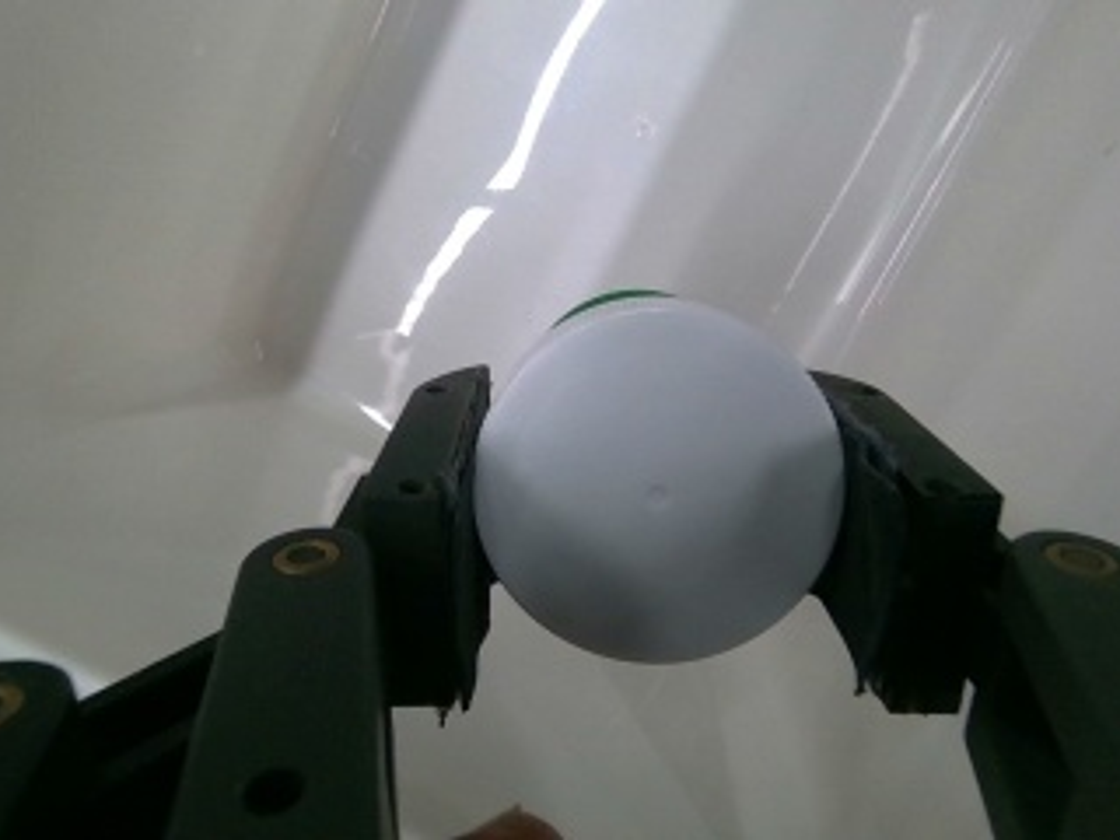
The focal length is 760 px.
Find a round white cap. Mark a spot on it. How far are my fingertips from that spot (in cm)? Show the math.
Where the fingertips would meet: pixel (632, 470), depth ≈ 11.4 cm
Round white cap: pixel (659, 481), depth ≈ 8.6 cm
Forward = object depth − fingertip depth = 8.6 − 11.4 = -2.8 cm
Right of the fingertips ≈ 0.1 cm
Down from the fingertips ≈ -0.1 cm
Straight-line distance = √(forward² + right² + down²) = √((-2.8)² + 0.1² + (-0.1)²) = 2.8 cm
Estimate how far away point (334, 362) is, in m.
0.218
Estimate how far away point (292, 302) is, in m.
0.215
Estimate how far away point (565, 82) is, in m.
0.199
